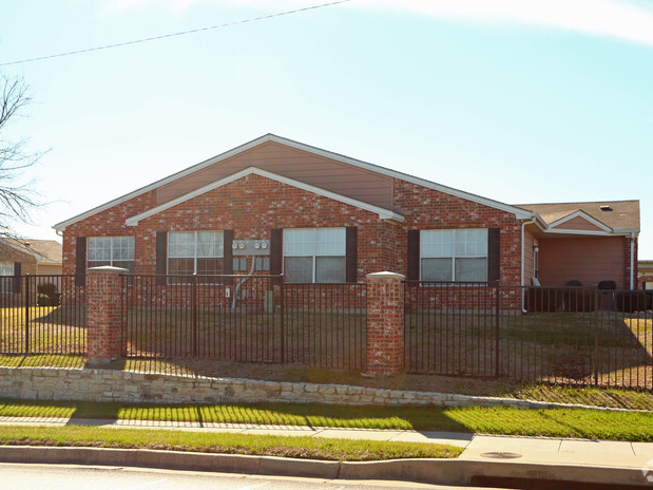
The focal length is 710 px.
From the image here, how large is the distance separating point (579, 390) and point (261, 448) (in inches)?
246

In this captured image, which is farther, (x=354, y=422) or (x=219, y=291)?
(x=219, y=291)

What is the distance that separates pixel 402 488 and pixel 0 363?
38.3ft

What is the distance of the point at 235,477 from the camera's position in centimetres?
890

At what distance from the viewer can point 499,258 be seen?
2049 centimetres

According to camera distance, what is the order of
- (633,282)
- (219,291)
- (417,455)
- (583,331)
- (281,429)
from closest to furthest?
(417,455) < (281,429) < (583,331) < (219,291) < (633,282)

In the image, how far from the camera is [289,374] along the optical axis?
46.5ft

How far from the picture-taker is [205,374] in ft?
47.2

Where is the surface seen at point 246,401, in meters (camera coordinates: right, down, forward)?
(-1.56, 3.05, 13.77)

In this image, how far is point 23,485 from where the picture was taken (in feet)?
27.4

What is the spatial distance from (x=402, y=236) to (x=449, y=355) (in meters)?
6.95

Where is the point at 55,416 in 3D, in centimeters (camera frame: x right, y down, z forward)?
(-508, 321, 1328)

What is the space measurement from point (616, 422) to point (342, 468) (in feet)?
15.1

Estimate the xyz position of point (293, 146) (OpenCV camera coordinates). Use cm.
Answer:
(-111, -334, 2396)

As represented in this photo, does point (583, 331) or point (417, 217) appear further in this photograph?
point (417, 217)

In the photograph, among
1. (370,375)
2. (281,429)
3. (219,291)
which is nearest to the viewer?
(281,429)

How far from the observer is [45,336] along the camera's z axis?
59.3 feet

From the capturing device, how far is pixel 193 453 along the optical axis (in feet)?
31.3

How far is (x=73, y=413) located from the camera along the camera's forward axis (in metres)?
13.5

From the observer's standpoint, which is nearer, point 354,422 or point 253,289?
point 354,422

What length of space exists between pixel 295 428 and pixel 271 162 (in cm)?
1425

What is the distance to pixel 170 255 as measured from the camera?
2262cm

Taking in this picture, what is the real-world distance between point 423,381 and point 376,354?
105 centimetres
